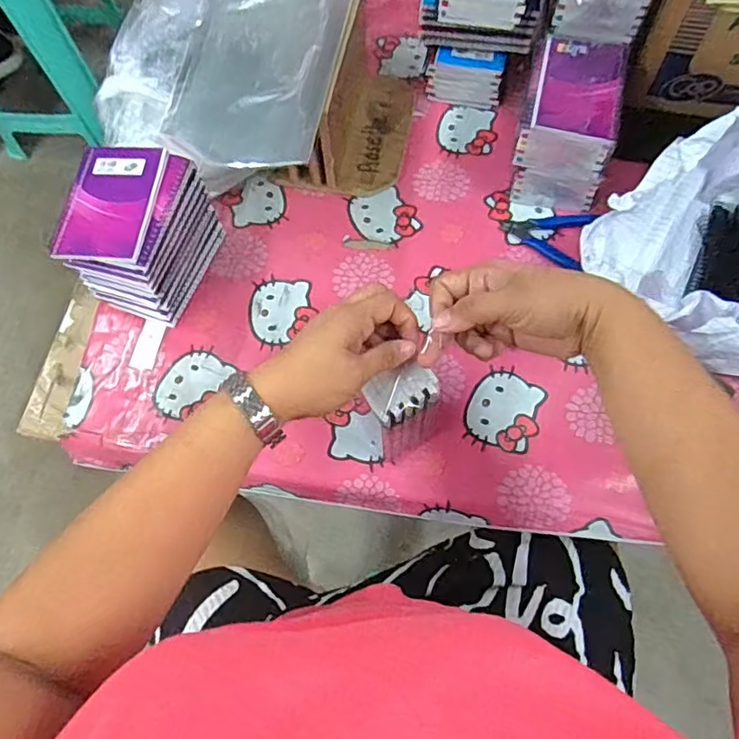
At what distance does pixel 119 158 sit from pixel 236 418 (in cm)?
34.2

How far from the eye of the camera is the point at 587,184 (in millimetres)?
617

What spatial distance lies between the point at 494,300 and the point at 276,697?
0.873 ft

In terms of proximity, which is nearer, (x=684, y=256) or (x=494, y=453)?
(x=494, y=453)

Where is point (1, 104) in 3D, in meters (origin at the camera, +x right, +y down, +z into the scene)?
(-0.978, -0.704, 1.510)

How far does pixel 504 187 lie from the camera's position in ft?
2.199

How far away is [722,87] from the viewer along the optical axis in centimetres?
64.5

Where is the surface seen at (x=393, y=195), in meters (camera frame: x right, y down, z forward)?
(0.028, -0.207, 0.673)

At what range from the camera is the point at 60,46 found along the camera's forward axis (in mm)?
1408

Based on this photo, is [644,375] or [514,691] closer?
[514,691]

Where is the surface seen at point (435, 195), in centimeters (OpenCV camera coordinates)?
(7.8, -20.5, 67.2)

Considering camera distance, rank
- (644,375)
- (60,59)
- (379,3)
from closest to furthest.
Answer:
(644,375), (379,3), (60,59)

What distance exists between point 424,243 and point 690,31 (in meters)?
0.358

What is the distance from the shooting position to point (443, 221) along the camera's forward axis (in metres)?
0.659

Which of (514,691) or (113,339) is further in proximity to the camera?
(113,339)

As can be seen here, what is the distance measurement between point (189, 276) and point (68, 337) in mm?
145

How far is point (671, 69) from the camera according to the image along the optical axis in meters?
0.647

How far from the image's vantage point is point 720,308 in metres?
0.530

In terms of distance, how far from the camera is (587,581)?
1.824 feet

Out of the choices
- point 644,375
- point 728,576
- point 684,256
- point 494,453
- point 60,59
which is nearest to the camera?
point 728,576

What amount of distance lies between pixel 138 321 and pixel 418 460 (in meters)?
0.338

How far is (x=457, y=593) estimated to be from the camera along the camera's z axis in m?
0.567

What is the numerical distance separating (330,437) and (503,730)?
1.190ft
